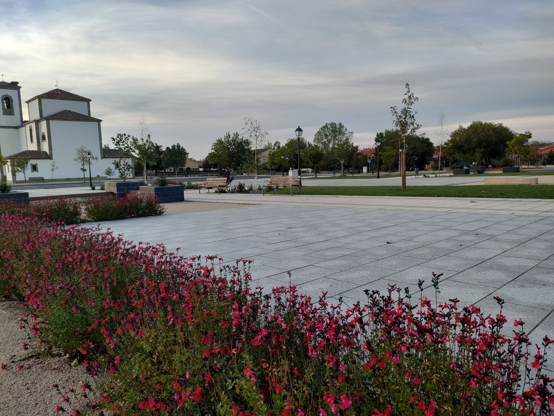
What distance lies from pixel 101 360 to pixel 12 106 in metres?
82.5

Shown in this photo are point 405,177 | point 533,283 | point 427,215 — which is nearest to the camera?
point 533,283

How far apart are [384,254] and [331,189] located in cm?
1609

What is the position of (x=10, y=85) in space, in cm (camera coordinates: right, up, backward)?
(-4523, 2087, -6775)

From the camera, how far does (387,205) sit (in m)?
13.4

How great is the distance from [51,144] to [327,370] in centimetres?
7276

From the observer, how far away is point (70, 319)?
324 cm

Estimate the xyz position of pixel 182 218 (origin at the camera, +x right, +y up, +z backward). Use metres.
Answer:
(-2.81, -0.32, -11.84)

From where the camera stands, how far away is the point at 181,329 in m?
2.73

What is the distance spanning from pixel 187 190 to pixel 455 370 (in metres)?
26.8

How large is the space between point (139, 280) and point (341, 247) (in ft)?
12.9

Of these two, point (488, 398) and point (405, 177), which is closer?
point (488, 398)

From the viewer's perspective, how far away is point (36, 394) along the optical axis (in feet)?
9.28

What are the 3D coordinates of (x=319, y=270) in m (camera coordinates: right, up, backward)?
(0.58, -0.86, -5.42)

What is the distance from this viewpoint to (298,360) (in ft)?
7.73

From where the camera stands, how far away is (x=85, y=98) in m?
70.8

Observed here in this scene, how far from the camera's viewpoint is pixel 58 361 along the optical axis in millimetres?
3326

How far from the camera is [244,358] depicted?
225 cm

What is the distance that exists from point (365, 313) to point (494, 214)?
8157 millimetres

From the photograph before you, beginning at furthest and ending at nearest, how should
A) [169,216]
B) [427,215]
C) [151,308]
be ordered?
[169,216] > [427,215] > [151,308]

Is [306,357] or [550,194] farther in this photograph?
[550,194]

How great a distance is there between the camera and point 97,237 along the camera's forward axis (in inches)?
227

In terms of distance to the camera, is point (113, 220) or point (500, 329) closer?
point (500, 329)
